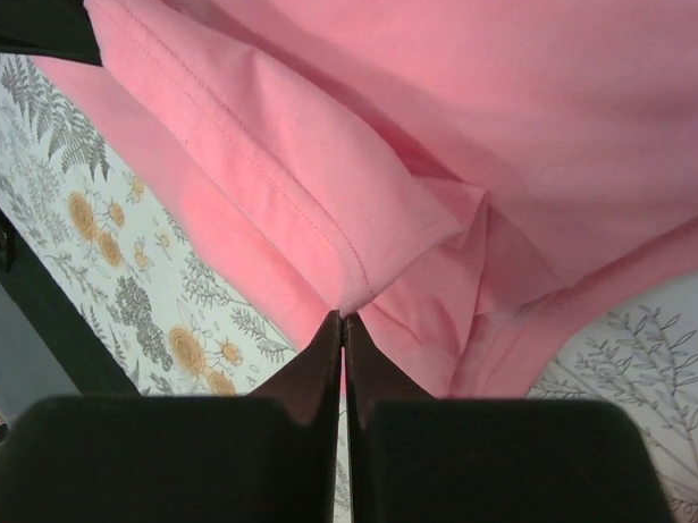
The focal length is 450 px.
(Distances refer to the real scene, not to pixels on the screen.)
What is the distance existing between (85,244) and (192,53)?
11.08 inches

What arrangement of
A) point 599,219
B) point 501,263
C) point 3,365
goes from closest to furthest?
point 599,219 → point 501,263 → point 3,365

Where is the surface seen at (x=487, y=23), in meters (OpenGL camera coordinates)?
(0.047, 0.081, -0.150)

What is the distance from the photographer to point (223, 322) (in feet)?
0.984

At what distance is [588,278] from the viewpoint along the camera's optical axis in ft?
0.512

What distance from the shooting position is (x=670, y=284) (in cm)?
14.8

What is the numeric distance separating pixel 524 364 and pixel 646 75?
0.108 m

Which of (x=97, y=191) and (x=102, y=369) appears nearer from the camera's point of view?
(x=97, y=191)

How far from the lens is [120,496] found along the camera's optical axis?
0.030 meters

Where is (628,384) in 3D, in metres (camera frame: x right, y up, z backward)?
(0.104, -0.046, -0.165)

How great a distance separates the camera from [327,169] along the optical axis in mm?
148

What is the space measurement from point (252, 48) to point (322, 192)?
6.9cm

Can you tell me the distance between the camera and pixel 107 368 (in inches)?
17.16

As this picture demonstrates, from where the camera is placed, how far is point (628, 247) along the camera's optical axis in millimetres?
147

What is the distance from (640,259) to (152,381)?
0.376m

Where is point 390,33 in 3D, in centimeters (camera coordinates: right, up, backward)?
(1.6, 8.6, -16.8)

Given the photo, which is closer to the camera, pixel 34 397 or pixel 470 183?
pixel 470 183

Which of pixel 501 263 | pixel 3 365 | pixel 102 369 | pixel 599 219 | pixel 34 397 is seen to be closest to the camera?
pixel 599 219

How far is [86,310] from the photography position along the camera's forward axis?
42.0 centimetres

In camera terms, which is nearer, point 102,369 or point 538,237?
point 538,237

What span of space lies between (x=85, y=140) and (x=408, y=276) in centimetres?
27.3

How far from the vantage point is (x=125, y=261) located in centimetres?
34.9

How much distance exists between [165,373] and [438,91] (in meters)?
0.319
